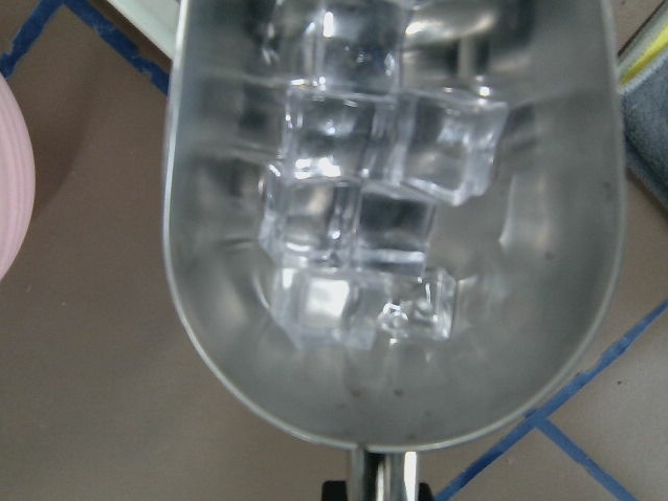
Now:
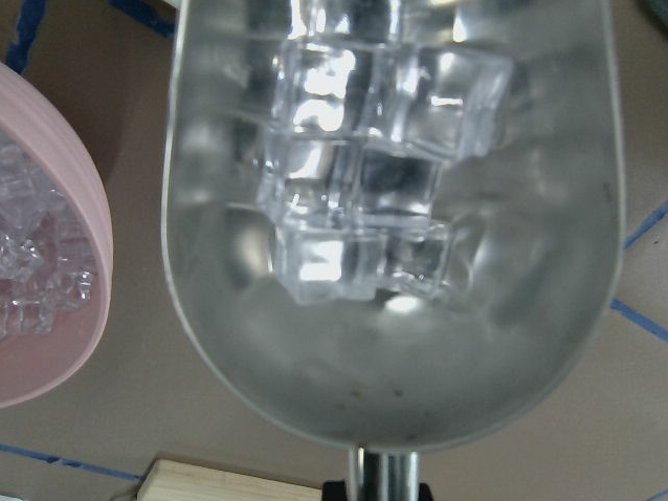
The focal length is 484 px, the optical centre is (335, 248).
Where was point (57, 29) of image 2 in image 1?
[47, 48]
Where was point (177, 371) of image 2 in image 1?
[65, 443]
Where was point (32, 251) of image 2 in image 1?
out of view
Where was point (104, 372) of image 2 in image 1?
out of view
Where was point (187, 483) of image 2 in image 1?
out of view
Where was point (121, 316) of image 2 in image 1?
[23, 355]
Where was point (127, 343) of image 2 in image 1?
[19, 392]
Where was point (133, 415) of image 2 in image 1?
[1, 495]
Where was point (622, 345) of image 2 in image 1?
out of view
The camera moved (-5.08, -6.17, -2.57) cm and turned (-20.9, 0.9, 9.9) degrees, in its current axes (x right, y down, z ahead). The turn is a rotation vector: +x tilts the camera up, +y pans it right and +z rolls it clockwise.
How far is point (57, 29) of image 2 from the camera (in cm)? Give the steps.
Match in image 1: (47, 48)
Lens distortion: small
Corrected for the turn = (47, 48) rotated by (20.9, -0.9, -9.9) degrees = (-91, -136)
Parallax in y = -136 - 29 = -165 px
Pixels from centre = -136 - 248 = -384 px
Depth = (focal length * move down - pixels from centre * move ahead) / parallax = (484 * (-6.17) - (-384) * (-2.57)) / (-165) = (-2986.28 - 986.88) / (-165) = -3973.16 / (-165) = 24.1 cm
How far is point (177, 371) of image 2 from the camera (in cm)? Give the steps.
Match in image 1: (65, 443)
Lens distortion: small
Corrected for the turn = (65, 443) rotated by (20.9, -0.9, -9.9) degrees = (99, 298)
Parallax in x = 99 - 177 = -78 px
Pixels from centre = 99 - 335 = -236 px
Depth = (focal length * move right - pixels from centre * move ahead) / parallax = (484 * (-5.08) - (-236) * (-2.57)) / (-78) = (-2458.72 - 606.52) / (-78) = -3065.24 / (-78) = 39.3 cm
